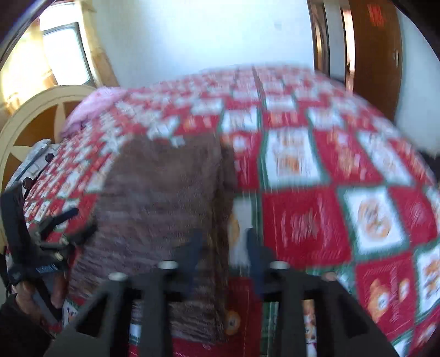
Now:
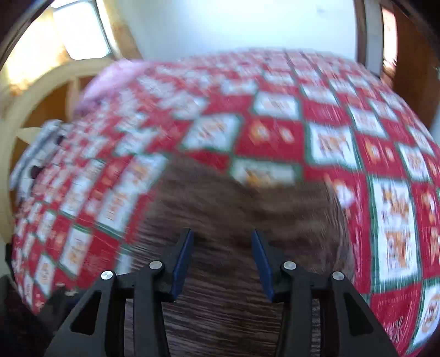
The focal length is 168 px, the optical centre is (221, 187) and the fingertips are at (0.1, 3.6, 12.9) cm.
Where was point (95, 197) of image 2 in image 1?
[85, 179]
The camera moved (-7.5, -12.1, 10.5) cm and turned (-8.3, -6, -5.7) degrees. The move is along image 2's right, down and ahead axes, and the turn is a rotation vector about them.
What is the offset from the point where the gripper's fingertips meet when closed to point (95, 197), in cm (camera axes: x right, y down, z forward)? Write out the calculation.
Match in image 1: (85, 179)
Lens distortion: too large to triangulate
Depth by eye: about 24.8 cm
Right of the camera: about -23.5 cm
Down from the camera: about 1.8 cm
From the fingertips = (right, down, depth) - fingertips = (-23.5, 1.8, 24.8) - (0.1, 3.6, 12.9) = (-23.6, -1.8, 11.9) cm
Would the fingertips close on that exact spot? no
